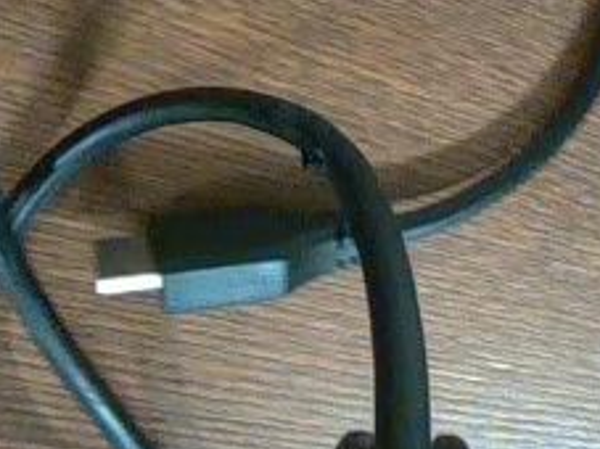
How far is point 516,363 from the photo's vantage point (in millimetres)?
179

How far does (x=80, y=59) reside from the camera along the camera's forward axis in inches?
6.24

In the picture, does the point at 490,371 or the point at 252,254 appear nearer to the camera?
the point at 252,254

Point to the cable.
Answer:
(405, 336)

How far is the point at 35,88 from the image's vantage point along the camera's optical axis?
158 mm

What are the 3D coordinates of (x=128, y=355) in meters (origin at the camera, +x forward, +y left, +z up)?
(0.165, 0.031, -0.024)

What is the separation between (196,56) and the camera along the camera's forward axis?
162 millimetres

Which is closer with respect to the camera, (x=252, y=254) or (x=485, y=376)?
(x=252, y=254)

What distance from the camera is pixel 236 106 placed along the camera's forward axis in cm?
15.5

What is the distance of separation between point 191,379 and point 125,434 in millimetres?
15

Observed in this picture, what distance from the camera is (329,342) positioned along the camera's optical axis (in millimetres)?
172

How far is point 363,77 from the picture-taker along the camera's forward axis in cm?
16.7

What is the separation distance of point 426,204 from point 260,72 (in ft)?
0.14

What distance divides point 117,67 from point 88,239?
3.1 cm

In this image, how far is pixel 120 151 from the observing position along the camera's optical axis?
16.1 centimetres

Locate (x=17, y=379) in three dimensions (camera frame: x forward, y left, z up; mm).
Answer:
(163, 50, -27)
